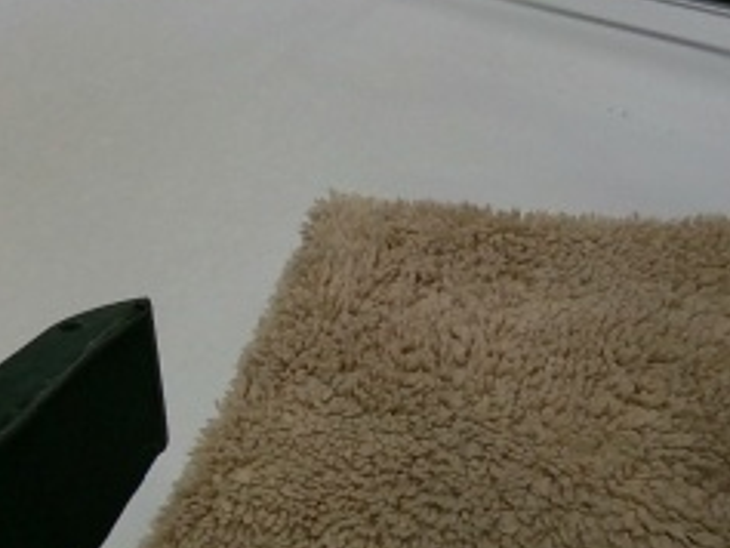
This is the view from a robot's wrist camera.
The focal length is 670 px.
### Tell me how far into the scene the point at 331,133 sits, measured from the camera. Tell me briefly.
I'd say 219 mm.

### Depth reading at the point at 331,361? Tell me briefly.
I'd say 154 mm.

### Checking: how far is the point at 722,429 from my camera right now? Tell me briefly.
That's 122 mm.

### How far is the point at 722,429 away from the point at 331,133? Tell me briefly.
Somewhere around 146 mm.

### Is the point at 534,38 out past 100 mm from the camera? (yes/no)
Yes

